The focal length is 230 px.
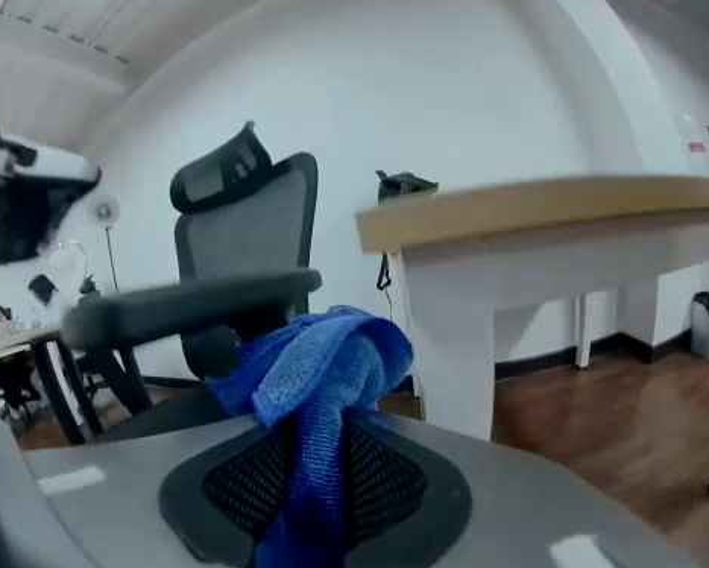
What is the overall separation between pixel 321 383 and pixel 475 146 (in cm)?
109.2

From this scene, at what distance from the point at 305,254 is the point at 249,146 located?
0.953ft

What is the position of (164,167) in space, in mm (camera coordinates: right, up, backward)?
(-1143, 748, -1065)

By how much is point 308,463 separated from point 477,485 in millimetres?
69

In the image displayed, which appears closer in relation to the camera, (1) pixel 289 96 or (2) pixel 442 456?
(2) pixel 442 456

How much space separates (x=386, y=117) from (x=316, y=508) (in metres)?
1.145

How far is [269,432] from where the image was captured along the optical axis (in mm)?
74

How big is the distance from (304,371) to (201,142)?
1490 millimetres

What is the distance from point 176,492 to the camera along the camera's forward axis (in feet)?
0.109

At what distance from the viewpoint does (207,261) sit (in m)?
0.510

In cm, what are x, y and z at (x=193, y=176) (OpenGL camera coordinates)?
(-40.6, 28.6, -48.3)

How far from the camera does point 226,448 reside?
0.186 feet

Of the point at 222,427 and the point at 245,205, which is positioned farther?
the point at 245,205

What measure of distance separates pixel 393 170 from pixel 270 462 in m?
1.020

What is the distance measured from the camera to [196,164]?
0.479m

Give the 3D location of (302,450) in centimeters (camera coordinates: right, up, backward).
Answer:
(-2.1, -7.2, -8.3)

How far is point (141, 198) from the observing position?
1126 mm

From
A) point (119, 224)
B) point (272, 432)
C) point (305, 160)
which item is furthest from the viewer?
point (119, 224)

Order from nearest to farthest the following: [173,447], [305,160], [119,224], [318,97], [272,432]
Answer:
[173,447] < [272,432] < [305,160] < [318,97] < [119,224]

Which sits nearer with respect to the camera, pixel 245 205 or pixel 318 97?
pixel 245 205

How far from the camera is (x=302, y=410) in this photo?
0.088m

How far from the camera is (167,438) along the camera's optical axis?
5.4 cm

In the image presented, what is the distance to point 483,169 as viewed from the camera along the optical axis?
2.781 ft
